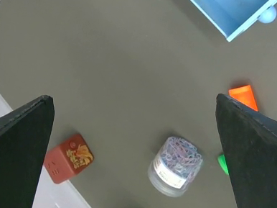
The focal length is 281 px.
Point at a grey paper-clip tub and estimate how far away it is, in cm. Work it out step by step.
Position in the image: (176, 164)
Edges: (159, 191), (191, 142)
Span in pixels = √((191 − 159)² + (191 − 142)²) = 59 px
Real span ≈ 7.9 cm
Depth = focal length × real span / span in pixels = 281 × 7.9 / 59 = 37.6 cm
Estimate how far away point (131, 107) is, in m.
0.434
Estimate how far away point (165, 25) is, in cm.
38.2
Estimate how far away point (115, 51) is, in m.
0.429
